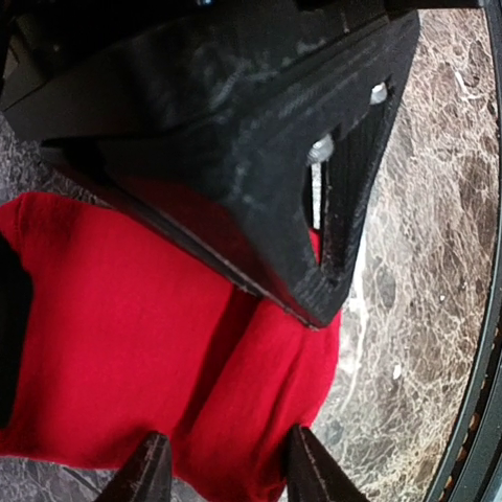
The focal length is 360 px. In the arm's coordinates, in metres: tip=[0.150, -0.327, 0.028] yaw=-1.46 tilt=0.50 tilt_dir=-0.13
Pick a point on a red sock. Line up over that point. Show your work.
Red sock: pixel (145, 342)
Where the gripper would land: (227, 439)
Gap right in the image ~ -0.022 m
Gap up in the image ~ 0.027 m
Image right, in the arm's axes = (cos(yaw), sin(yaw)) = (cos(-1.46), sin(-1.46)) = (0.111, -0.994)
Image up, in the arm's axes = (-sin(yaw), cos(yaw)) = (0.994, 0.111)
Move = gap right * image right + gap up * image up = -0.022 * (0.111, -0.994) + 0.027 * (0.994, 0.111) = (0.024, 0.025) m
New position = tip + move = (0.150, -0.327) + (0.024, 0.025) = (0.174, -0.302) m
Length of the move = sqrt(0.024**2 + 0.025**2) = 0.035 m
Lined up already (within 0.02 m)? 0.035 >= 0.02, so no
